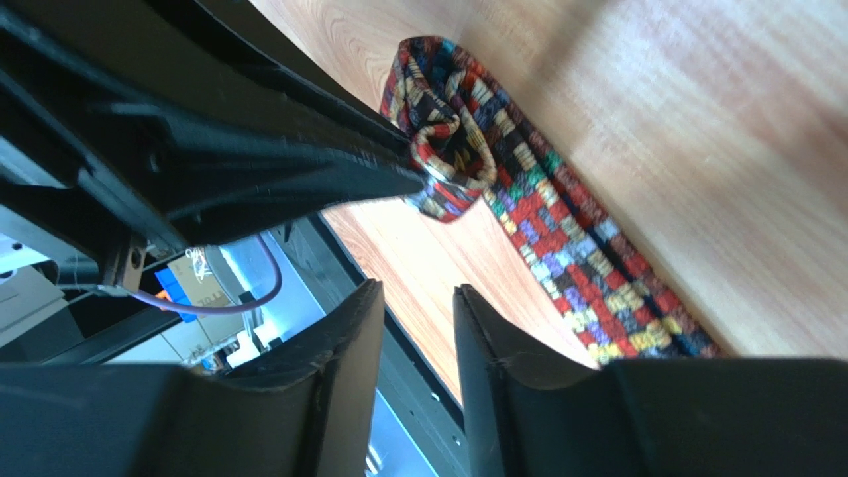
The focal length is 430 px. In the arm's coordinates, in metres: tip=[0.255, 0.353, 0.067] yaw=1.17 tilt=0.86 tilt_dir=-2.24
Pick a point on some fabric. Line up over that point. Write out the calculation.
Fabric: at (487, 158)
Spot straight below the gripper: (499, 232)
Gap right in the image ≈ 0.001 m
Gap up in the image ≈ 0.038 m
Image right, in the arm's axes = (cos(yaw), sin(yaw)) = (cos(1.17), sin(1.17)) = (0.390, 0.921)
Image up, in the arm's axes = (-sin(yaw), cos(yaw)) = (-0.921, 0.390)
Move = gap right × image right + gap up × image up = 0.001 × (0.390, 0.921) + 0.038 × (-0.921, 0.390) = (-0.035, 0.016) m
New position = tip + move = (0.255, 0.353) + (-0.035, 0.016) = (0.220, 0.369) m
Length of the move = √((-0.035)² + 0.016²) = 0.038 m
Lined up before moving (within 0.02 m)? 0.038 ≥ 0.02, so no
